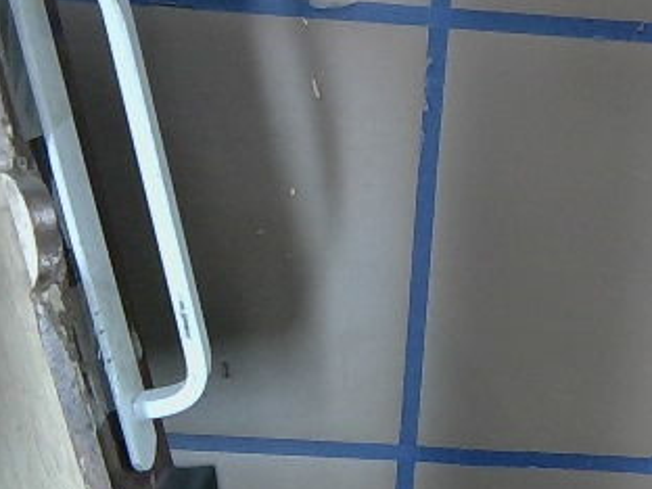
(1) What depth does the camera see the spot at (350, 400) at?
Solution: Approximately 532 millimetres
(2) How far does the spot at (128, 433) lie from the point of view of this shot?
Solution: Approximately 364 millimetres
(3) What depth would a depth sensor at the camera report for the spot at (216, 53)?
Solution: Approximately 489 millimetres
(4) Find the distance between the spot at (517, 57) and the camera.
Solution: Approximately 475 millimetres
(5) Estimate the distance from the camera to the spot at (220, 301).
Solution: Approximately 523 millimetres
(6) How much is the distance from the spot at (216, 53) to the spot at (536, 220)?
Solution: Approximately 180 millimetres
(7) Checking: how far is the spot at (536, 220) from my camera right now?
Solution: Approximately 496 millimetres
